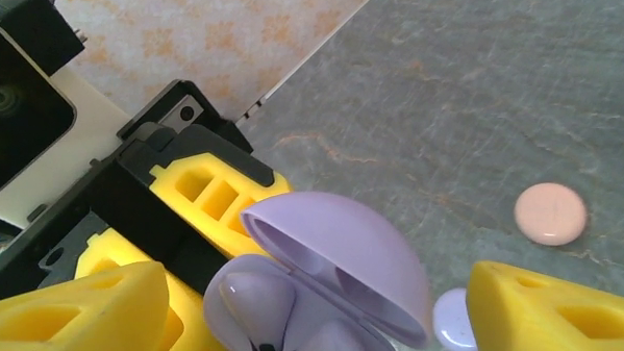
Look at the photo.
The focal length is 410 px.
To get to the pink disc at pixel (550, 212) in this view, which way must the lavender disc at pixel (454, 323) slide, left or right? Return JSON.
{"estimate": "right"}
With respect to the picture, does the pink disc at pixel (550, 212) head down or up to reach the lavender disc at pixel (454, 323)? Return JSON.
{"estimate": "down"}
After a forward step of 25 cm, would the gripper's fingertips sit beyond the pink disc at pixel (550, 212)? Return JSON.
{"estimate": true}
